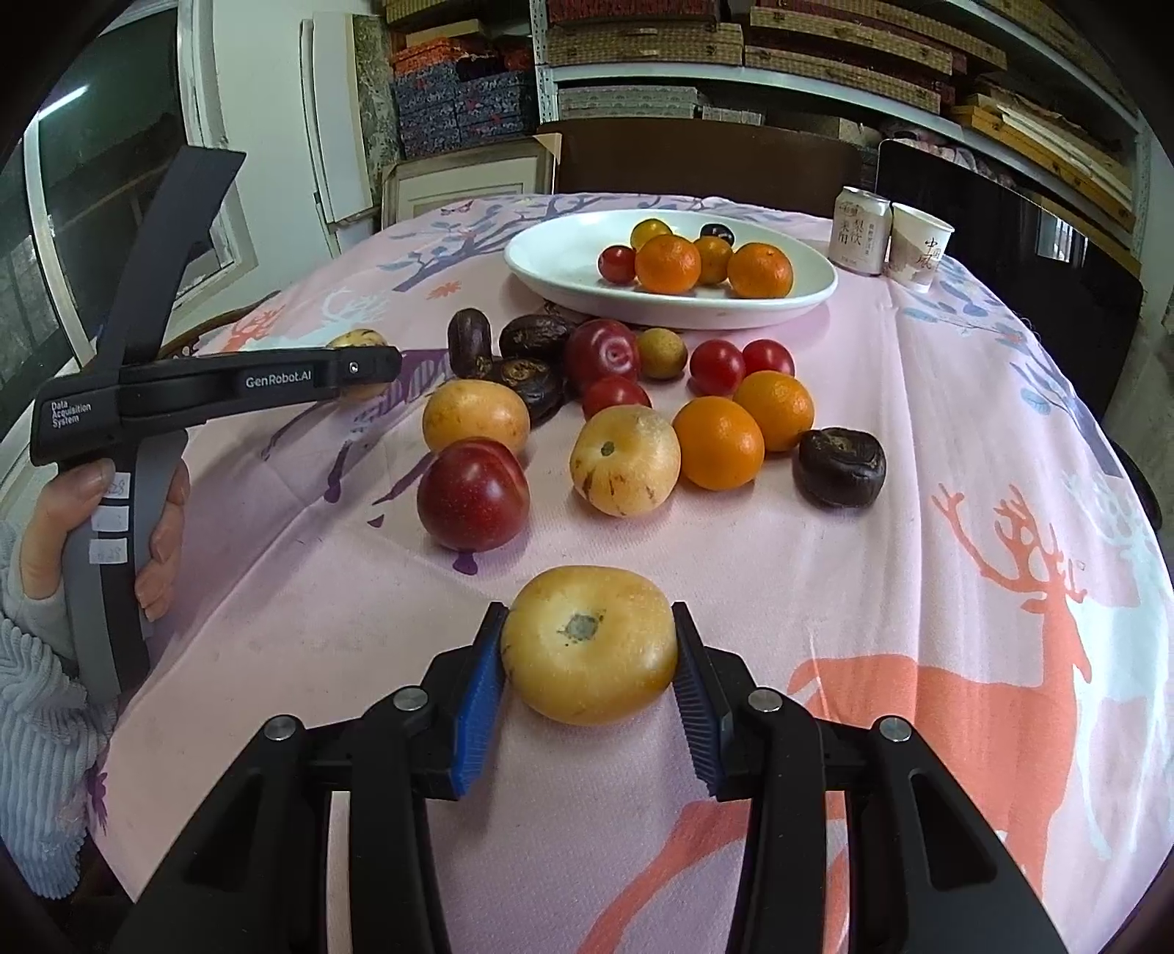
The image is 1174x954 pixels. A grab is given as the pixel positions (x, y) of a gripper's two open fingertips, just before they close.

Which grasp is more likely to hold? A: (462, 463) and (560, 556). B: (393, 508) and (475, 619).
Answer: A

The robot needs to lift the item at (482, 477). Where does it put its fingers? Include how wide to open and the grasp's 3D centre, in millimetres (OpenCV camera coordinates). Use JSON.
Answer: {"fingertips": [[403, 549], [558, 492]], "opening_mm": 61, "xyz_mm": [-39, 7, 160]}

